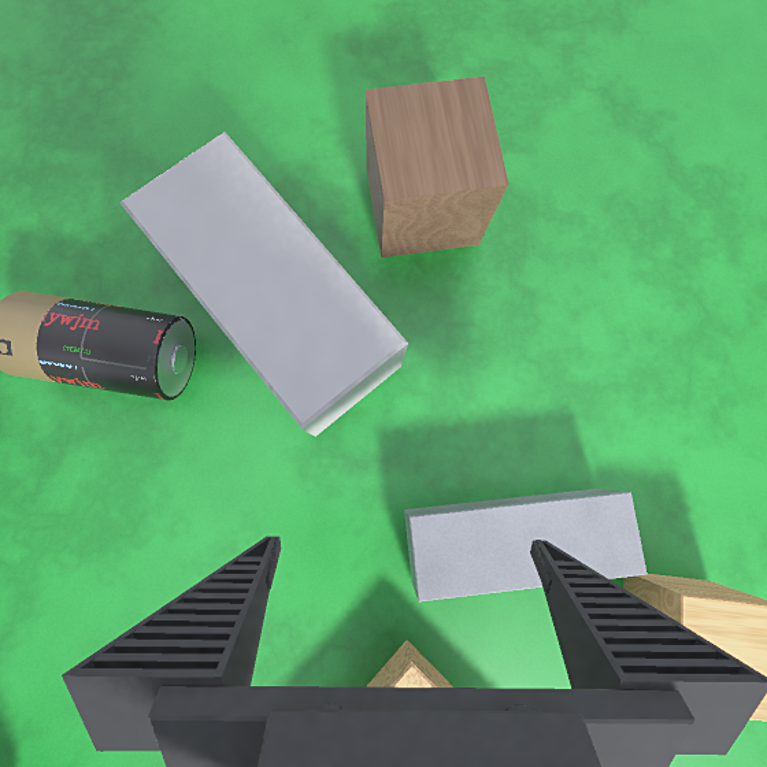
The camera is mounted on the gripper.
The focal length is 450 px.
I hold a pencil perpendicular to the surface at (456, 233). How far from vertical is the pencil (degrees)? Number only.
90
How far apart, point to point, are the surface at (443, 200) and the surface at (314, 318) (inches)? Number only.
2.5
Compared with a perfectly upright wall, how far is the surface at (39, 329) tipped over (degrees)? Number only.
89
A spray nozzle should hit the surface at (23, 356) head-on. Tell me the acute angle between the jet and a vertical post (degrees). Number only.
39
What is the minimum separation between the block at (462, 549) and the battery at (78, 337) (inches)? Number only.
4.0
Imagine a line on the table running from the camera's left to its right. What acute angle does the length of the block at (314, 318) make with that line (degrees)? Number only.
50
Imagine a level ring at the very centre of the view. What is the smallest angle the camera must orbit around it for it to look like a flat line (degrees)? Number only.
79
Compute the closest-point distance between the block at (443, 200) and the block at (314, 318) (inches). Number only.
1.0
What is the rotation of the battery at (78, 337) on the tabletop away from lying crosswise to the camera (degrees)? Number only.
9
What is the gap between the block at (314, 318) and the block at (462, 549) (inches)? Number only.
1.8
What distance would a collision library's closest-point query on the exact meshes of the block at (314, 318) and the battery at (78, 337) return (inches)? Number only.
0.4
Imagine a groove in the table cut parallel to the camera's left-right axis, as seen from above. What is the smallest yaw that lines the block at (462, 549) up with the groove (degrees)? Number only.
6
